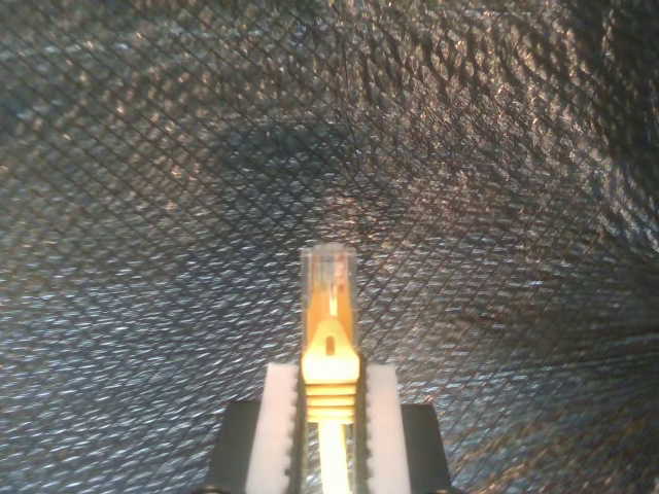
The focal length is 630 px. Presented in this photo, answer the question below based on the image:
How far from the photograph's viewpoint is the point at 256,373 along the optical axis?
362mm

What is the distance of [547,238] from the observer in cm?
37.3

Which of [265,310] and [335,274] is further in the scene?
[265,310]

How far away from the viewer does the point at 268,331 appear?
36.3 cm

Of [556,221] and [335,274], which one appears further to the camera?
[556,221]

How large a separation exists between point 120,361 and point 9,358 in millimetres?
63

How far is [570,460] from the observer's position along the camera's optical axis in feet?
1.205

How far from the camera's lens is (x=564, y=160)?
373mm

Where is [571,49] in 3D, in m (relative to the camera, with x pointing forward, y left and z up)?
(0.372, -0.138, 0.115)

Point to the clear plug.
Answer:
(330, 284)

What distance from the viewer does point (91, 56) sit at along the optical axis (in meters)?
0.357

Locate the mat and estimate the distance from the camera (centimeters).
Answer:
(155, 155), 36.1 centimeters

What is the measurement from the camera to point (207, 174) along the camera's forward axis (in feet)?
1.191

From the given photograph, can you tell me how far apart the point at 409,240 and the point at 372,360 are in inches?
2.91

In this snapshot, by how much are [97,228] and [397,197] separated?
0.571ft

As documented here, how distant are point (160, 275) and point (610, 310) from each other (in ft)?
0.868

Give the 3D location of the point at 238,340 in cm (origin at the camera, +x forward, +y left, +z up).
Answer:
(36.2, 5.7, -5.5)

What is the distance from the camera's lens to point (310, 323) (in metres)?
0.127
